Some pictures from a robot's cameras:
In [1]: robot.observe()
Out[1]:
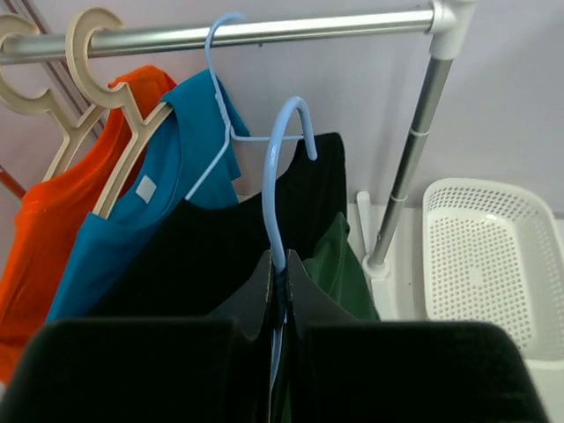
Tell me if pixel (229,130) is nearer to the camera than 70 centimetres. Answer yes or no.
yes
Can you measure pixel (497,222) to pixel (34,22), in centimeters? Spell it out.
ninety-three centimetres
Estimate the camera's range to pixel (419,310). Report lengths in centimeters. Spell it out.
sixty-four centimetres
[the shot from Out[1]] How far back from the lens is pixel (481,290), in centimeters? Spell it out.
sixty-six centimetres
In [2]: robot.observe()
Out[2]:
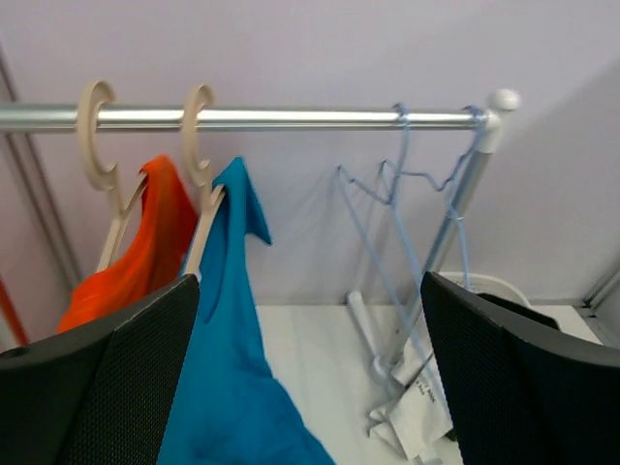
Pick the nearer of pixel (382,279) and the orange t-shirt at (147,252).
the orange t-shirt at (147,252)
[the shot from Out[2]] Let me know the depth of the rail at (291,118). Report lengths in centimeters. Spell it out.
thirty-one centimetres
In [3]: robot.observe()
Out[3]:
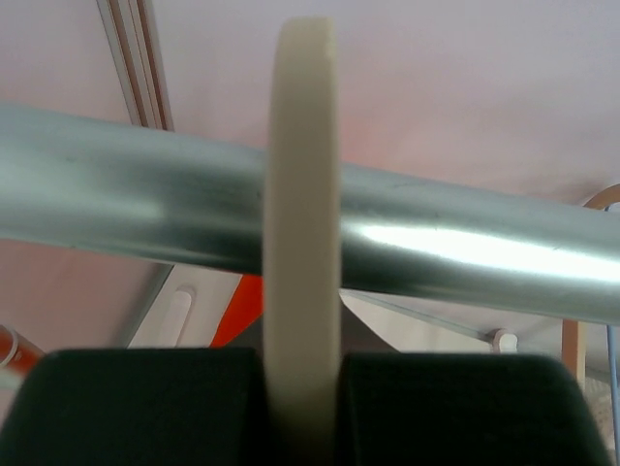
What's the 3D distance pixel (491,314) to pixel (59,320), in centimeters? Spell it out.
fifty-seven centimetres
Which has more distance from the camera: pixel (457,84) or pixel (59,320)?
pixel (59,320)
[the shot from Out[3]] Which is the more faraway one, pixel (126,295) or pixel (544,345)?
pixel (544,345)
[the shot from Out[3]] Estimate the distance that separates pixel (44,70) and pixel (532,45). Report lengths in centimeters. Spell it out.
thirty-five centimetres
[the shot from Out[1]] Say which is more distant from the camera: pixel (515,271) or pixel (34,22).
pixel (515,271)
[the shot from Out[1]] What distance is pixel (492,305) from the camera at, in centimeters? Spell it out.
sixty-four centimetres
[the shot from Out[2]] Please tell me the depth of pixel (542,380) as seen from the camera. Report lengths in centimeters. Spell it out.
seven centimetres
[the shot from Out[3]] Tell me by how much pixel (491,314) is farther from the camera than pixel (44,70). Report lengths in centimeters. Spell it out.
thirty-one centimetres
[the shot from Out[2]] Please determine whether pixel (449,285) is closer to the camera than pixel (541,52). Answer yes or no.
yes
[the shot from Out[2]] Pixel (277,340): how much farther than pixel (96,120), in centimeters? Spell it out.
forty-eight centimetres
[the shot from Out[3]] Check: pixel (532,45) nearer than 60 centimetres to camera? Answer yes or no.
yes
